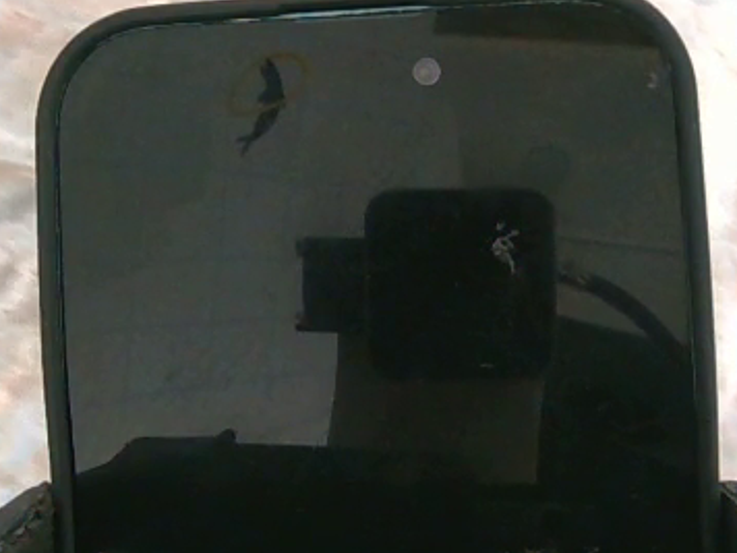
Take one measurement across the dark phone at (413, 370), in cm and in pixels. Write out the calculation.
True size ≈ 7.2 cm
Edges: (47, 384), (713, 359)
Apparent size = √((713 − 47)² + (384 − 359)²) = 666 px
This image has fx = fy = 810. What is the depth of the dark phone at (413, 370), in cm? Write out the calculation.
Depth = focal length × true size / apparent size = 810 × 7.2 / 666 = 8.8 cm
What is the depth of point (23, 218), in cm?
20.6
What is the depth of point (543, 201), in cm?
8.7
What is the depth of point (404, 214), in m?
0.09
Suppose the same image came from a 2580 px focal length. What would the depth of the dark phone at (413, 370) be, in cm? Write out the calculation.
Depth = focal length × true size / apparent size = 2580 × 7.2 / 666 = 27.9 cm
